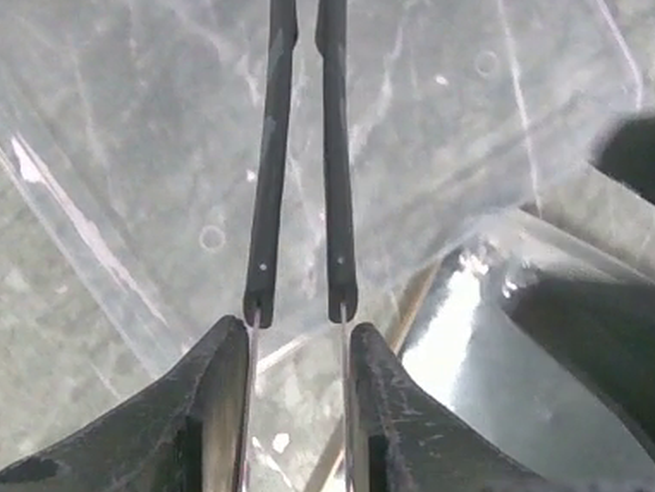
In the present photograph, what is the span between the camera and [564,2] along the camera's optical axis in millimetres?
328

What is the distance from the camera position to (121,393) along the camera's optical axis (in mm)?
328

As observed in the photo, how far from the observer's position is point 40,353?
0.321 metres

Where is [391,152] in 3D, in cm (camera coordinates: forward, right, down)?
(32.8, 2.8, -4.1)

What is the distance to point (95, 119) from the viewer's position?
311 mm

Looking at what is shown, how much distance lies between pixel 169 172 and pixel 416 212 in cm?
11.0

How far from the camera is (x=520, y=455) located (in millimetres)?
356

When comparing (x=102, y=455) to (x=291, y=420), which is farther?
(x=291, y=420)

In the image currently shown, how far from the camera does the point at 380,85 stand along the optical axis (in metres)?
0.324

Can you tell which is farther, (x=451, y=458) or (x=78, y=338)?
(x=78, y=338)

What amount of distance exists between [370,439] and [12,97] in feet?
0.885

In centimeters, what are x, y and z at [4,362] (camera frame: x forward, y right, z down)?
(32.0, -14.0, 5.0)

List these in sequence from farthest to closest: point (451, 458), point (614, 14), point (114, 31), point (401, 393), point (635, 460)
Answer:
1. point (635, 460)
2. point (614, 14)
3. point (114, 31)
4. point (401, 393)
5. point (451, 458)

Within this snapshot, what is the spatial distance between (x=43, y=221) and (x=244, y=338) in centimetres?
21.1

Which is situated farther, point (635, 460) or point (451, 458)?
point (635, 460)

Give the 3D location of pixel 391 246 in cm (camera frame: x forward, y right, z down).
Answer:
(33.4, 2.8, 0.0)

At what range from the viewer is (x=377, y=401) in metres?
0.098

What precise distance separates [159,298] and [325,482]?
0.378 ft

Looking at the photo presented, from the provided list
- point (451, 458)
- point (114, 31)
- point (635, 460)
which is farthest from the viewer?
point (635, 460)

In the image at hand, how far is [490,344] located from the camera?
1.136ft

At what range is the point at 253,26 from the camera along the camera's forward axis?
31.3cm

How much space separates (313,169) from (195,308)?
80 millimetres

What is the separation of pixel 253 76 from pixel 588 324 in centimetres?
22.4
